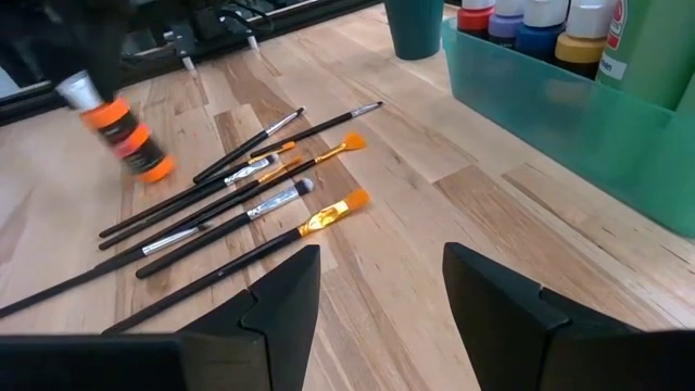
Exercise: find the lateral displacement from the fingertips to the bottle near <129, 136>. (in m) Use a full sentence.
To line the gripper up with the bottle near <129, 136>, it needs to move 0.200 metres to the left.
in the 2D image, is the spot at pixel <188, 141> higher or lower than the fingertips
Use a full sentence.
In the 2D image, the spot at pixel <188, 141> appears higher than the fingertips.
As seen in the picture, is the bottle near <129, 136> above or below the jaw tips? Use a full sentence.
The bottle near <129, 136> appears above the jaw tips in the picture.
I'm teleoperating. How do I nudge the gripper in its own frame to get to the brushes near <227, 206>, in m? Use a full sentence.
It's 0.111 metres to the left, 0.049 metres down and 0.159 metres forward in the gripper's frame.
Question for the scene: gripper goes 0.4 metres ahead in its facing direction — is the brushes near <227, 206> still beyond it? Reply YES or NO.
NO
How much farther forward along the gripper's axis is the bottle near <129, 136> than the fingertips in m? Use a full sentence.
Along where the gripper points, the separation between its tips and the bottle near <129, 136> is 0.195 metres.
